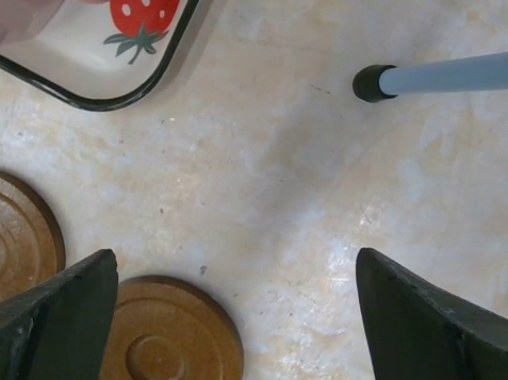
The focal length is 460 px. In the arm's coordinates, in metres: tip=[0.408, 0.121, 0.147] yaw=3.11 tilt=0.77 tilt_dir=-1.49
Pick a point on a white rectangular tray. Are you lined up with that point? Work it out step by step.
White rectangular tray: at (94, 54)
Going straight down, the gripper lands at: (262, 206)
Offset right in the picture ≈ -0.099 m
Offset up in the picture ≈ 0.089 m
Picture right, in the arm's axes = (cos(yaw), sin(yaw)) = (cos(3.11), sin(3.11)) = (-1.000, 0.032)
Picture up, in the arm's axes = (-sin(yaw), cos(yaw)) = (-0.032, -1.000)
Move = offset right * picture right + offset up * picture up = -0.099 * (-1.000, 0.032) + 0.089 * (-0.032, -1.000) = (0.096, -0.092) m
Target = tip + move = (0.408, 0.121) + (0.096, -0.092) = (0.504, 0.029) m
Length of the move = sqrt(0.096^2 + (-0.092)^2) = 0.133 m
Lined up (within 0.02 m)? 0.133 >= 0.02, so no
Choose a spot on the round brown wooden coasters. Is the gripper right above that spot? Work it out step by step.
Round brown wooden coasters: at (166, 359)
Going straight down, the gripper lands at: (262, 206)
Offset right in the picture ≈ -0.060 m
Offset up in the picture ≈ -0.099 m
Picture right, in the arm's axes = (cos(yaw), sin(yaw)) = (cos(3.11), sin(3.11)) = (-1.000, 0.032)
Picture up, in the arm's axes = (-sin(yaw), cos(yaw)) = (-0.032, -1.000)
Move = offset right * picture right + offset up * picture up = -0.060 * (-1.000, 0.032) + (-0.099) * (-0.032, -1.000) = (0.063, 0.097) m
Target = tip + move = (0.408, 0.121) + (0.063, 0.097) = (0.471, 0.218) m
Length of the move = sqrt(0.063^2 + 0.097^2) = 0.116 m
Lined up (within 0.02 m)? 0.116 >= 0.02, so no
